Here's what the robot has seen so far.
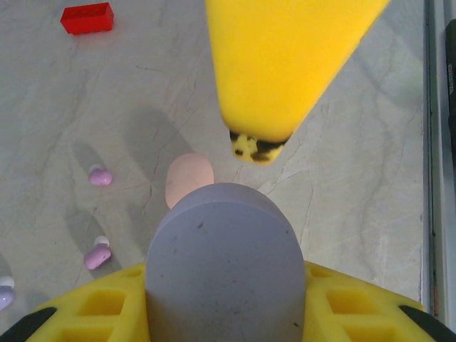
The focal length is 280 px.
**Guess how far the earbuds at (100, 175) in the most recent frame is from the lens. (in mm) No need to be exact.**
Approx. 263 mm.

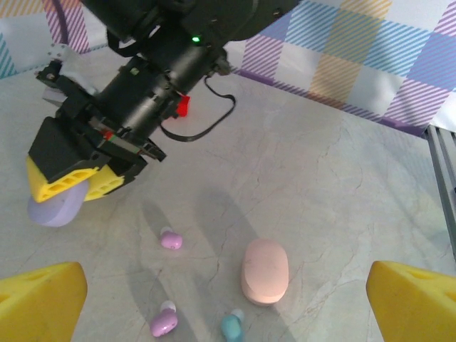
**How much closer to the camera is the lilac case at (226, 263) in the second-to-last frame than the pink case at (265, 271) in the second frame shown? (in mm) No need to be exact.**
180 mm.

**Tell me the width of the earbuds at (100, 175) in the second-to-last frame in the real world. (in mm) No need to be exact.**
Approx. 20 mm.

